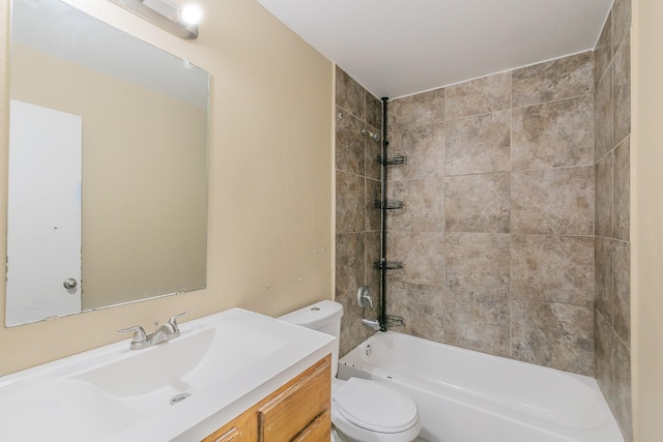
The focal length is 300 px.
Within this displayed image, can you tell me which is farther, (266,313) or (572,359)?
(572,359)

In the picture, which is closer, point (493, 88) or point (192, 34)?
point (192, 34)

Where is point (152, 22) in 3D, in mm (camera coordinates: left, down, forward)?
(631, -703, 1057)

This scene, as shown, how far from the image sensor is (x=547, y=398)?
75.6 inches

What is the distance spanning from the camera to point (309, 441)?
2.98ft

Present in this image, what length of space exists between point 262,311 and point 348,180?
1.07m

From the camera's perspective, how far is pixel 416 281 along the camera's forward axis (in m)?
2.42

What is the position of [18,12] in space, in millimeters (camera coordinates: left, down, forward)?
(856, -569, 817)

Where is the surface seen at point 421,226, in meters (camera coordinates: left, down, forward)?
(-0.72, 0.04, 2.41)

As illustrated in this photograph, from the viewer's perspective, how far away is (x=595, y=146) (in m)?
1.82

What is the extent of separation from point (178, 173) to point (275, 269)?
662 millimetres

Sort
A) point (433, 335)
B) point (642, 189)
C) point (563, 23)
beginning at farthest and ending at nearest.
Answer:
1. point (433, 335)
2. point (563, 23)
3. point (642, 189)

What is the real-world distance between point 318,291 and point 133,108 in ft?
4.31

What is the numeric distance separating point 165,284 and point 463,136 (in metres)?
2.15

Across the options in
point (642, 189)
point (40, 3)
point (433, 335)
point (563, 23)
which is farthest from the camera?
point (433, 335)

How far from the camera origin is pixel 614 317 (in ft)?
4.68

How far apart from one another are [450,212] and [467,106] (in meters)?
0.80

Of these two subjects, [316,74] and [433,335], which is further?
[433,335]

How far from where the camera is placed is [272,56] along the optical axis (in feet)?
5.08

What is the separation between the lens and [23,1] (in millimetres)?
826

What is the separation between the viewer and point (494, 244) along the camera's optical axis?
213cm

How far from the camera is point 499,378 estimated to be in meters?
2.07

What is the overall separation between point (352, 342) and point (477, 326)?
0.92 metres
